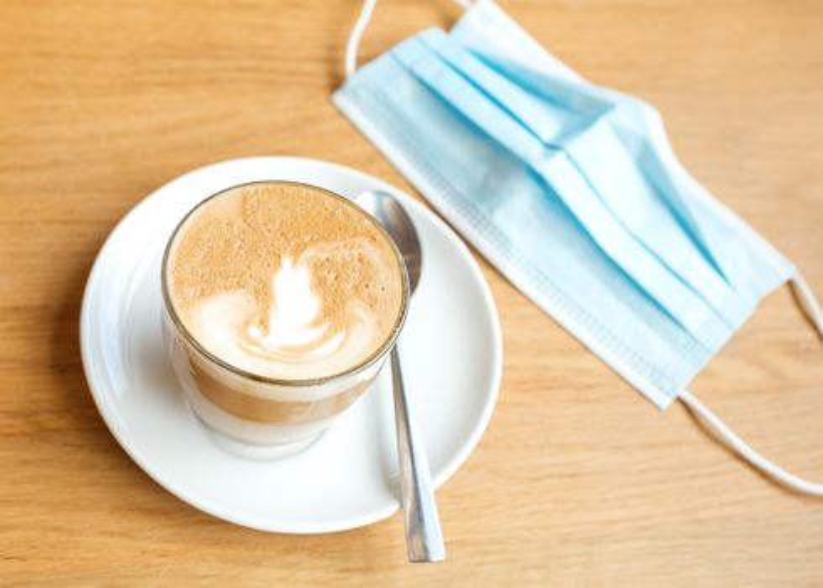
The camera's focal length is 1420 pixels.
Question: Camera-to-glass coffee cup at [279, 313] range?
Answer: About 502mm.

Question: Give me the range from the camera to the white saucer at [356, 437].
Answer: About 537mm.

Question: Determine whether the metal spoon at [405, 424] is positioned at a distance of less than 280mm from the camera.
Answer: No.

